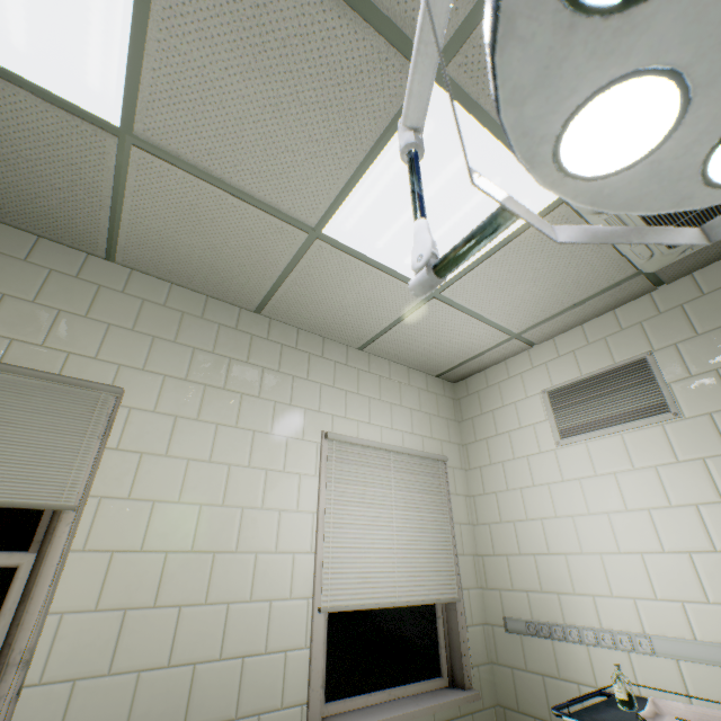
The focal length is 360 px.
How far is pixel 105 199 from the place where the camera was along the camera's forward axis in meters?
1.98

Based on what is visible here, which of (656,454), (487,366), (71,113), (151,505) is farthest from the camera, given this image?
(487,366)

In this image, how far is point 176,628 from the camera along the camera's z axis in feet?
6.07

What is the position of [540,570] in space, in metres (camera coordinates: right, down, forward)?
(1.38, 1.61, 2.76)

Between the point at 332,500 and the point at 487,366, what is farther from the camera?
the point at 487,366

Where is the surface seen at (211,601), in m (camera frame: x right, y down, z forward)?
(-0.82, 1.32, 1.98)

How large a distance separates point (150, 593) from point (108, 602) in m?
0.18

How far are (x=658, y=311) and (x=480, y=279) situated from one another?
1.31m

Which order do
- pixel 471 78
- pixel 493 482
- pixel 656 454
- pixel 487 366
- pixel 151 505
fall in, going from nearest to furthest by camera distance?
pixel 471 78 < pixel 151 505 < pixel 656 454 < pixel 493 482 < pixel 487 366

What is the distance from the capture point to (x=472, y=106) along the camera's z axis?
159 cm

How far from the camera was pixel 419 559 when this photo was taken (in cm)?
281

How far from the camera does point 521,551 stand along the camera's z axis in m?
2.92

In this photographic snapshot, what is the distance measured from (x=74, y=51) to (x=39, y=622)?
2374mm

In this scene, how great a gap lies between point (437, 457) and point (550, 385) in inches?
46.0

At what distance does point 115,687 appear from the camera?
64.7 inches

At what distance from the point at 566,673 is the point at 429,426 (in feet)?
6.47

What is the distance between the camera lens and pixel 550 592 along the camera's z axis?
2664 mm

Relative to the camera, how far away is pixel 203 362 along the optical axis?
8.18ft

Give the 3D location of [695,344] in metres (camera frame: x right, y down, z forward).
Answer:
(2.20, -0.11, 2.36)

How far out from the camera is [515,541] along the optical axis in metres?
2.98

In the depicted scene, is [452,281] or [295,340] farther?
[295,340]

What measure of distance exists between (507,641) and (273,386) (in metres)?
2.69
